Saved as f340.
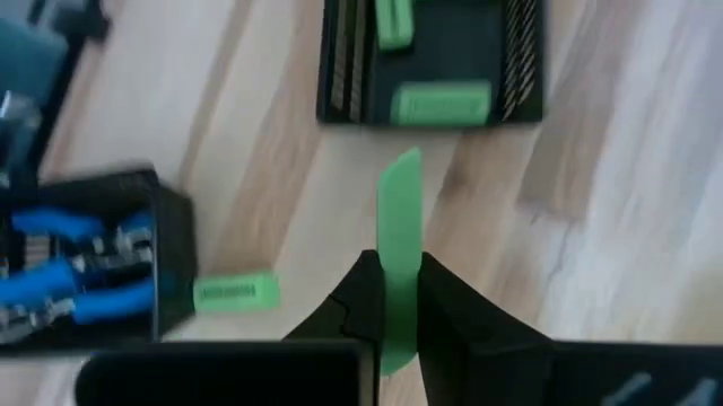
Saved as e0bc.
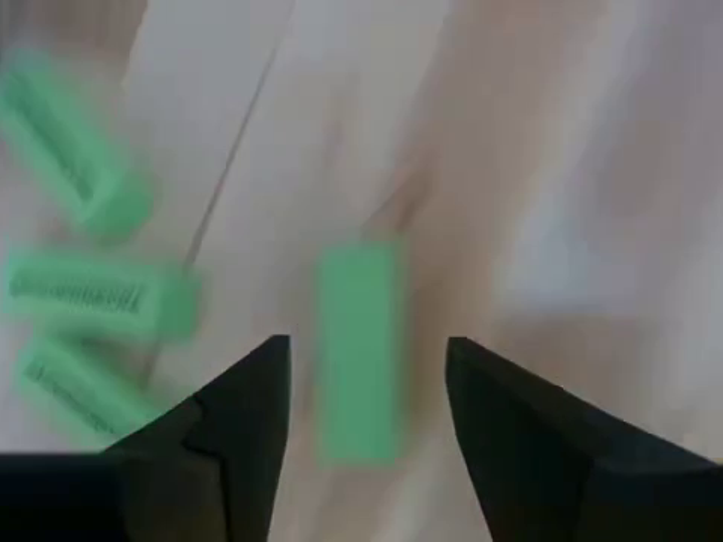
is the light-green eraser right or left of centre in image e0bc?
left
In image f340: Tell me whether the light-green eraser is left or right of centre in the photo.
left
